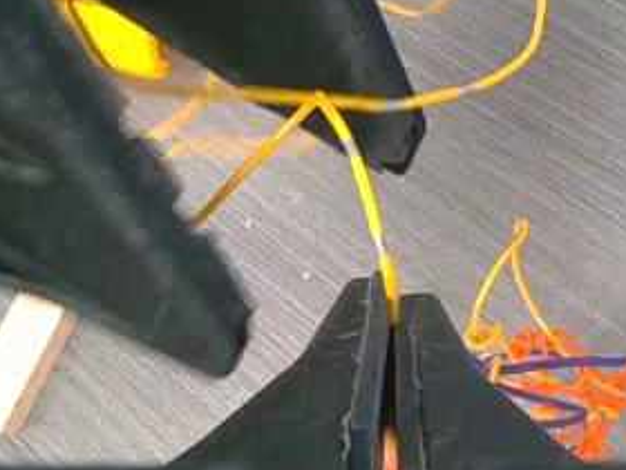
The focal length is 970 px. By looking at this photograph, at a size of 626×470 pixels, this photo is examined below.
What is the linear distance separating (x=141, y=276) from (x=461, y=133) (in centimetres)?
27.1

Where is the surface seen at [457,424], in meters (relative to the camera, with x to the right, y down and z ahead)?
(0.014, 0.017, 0.090)

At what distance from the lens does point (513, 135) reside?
0.375m

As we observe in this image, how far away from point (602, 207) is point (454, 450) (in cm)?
29.3

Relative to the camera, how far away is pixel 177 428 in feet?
1.336

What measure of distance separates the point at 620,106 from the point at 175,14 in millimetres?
237

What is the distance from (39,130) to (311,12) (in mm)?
55

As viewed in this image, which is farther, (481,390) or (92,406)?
(92,406)

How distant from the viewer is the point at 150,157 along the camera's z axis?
0.122 metres

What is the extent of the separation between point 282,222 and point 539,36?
0.129m

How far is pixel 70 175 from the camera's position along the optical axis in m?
0.121

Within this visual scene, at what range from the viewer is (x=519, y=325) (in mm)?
362

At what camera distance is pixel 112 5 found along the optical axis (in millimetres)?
179

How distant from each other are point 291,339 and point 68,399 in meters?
0.105

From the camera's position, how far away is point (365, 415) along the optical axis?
0.094 metres

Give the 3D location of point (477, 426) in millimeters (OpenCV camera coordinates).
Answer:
(15, 18, 89)

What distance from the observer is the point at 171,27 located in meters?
0.174

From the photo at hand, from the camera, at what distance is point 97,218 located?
0.409 feet

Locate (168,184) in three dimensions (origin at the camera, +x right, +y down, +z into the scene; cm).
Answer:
(-1.8, -0.6, 12.3)
